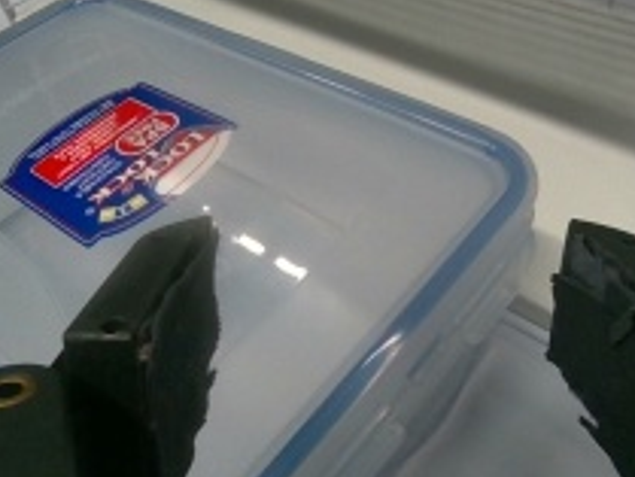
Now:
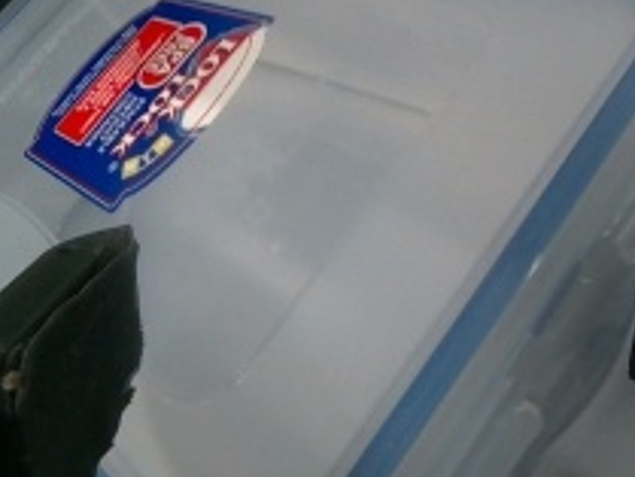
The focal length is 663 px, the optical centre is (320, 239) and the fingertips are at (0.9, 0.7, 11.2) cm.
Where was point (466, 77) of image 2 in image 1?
[373, 203]
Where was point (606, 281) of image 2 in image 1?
[454, 351]
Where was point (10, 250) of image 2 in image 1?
out of view
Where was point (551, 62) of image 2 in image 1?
[433, 203]
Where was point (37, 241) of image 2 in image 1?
[14, 260]
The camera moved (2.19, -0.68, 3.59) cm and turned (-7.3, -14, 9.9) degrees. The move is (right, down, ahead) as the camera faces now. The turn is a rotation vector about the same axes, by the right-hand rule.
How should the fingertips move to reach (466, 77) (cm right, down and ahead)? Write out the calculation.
In image 1: (373, 203)
Lens distortion: small
With the camera's turn undone = (373, 203) rotated by (7.3, 14, -9.9) degrees = (529, 89)
Parallax in x = 529 - 466 = 63 px
Pixels from centre = 529 - 320 = 209 px
Depth = (focal length * move right - pixels from centre * move ahead) / parallax = (663 * 2.19 - 209 * 3.59) / 63 = (1451.97 - 750.31) / 63 = 701.66 / 63 = 11.1 cm
Right of the camera = (x - centre x) * depth / focal length = (466 - 320) * 11.1 / 663 = 2.4 cm
Down from the camera = (y - centre y) * depth / focal length = (77 - 239) * 11.1 / 663 = -2.7 cm
From the fingertips = (right, down, depth) - fingertips = (2.4, -2.7, 11.1) - (0.9, 0.7, 11.2) = (1.5, -3.4, -0.1) cm
Between the fingers? no
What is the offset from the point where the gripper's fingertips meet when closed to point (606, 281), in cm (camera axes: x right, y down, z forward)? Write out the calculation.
In image 1: (454, 351)
Lens distortion: small
With the camera's turn undone = (454, 351) rotated by (7.3, 14, -9.9) degrees = (644, 230)
Parallax in y = 230 - 281 = -51 px
Pixels from centre = 230 - 239 = -9 px
Depth = (focal length * move down - pixels from centre * move ahead) / parallax = (663 * (-0.68) - (-9) * 3.59) / (-51) = (-450.84 - (-32.31)) / (-51) = -418.53 / (-51) = 8.2 cm
Right of the camera = (x - centre x) * depth / focal length = (606 - 320) * 8.2 / 663 = 3.5 cm
Down from the camera = (y - centre y) * depth / focal length = (281 - 239) * 8.2 / 663 = 0.5 cm
From the fingertips = (right, down, depth) - fingertips = (3.5, 0.5, 8.2) - (0.9, 0.7, 11.2) = (2.6, -0.2, -3.0) cm
Between the fingers? maybe
